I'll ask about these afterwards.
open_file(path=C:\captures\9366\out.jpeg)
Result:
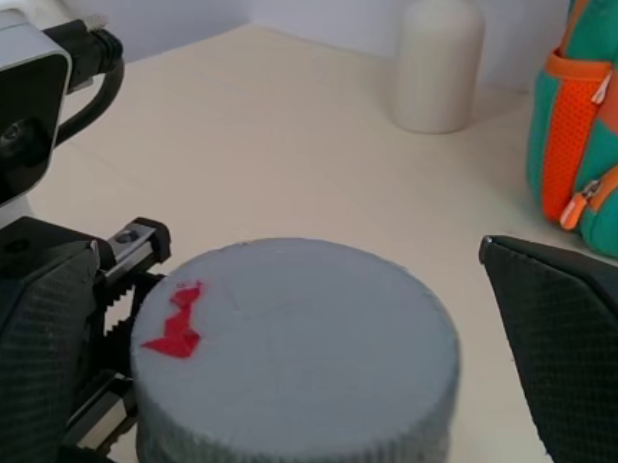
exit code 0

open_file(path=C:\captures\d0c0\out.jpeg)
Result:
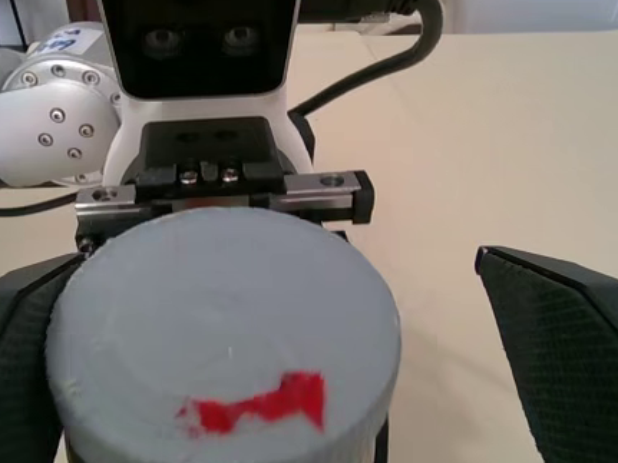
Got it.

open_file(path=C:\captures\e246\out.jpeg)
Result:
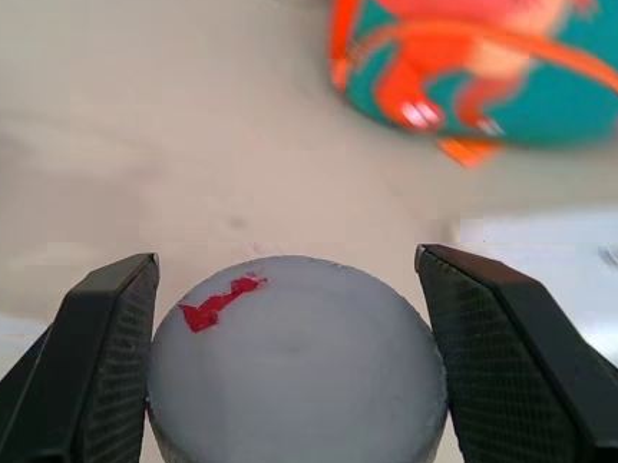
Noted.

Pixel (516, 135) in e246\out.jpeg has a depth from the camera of 0.427 meters.
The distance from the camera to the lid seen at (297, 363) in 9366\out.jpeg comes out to 0.076 meters.
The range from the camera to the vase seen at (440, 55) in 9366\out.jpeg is 0.507 meters.
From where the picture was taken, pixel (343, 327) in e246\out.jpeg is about 0.092 meters away.
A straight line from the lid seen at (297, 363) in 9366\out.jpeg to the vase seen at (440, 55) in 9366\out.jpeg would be 0.478 meters long.
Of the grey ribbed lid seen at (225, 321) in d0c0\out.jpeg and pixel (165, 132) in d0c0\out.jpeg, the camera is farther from pixel (165, 132) in d0c0\out.jpeg.
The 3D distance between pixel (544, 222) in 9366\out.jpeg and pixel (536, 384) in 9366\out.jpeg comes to 0.361 meters.
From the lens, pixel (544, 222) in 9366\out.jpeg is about 0.424 meters away.
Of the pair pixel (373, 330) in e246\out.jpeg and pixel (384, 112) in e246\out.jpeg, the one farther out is pixel (384, 112) in e246\out.jpeg.
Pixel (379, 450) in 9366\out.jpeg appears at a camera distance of 0.068 meters.
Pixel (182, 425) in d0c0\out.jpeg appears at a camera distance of 0.065 meters.
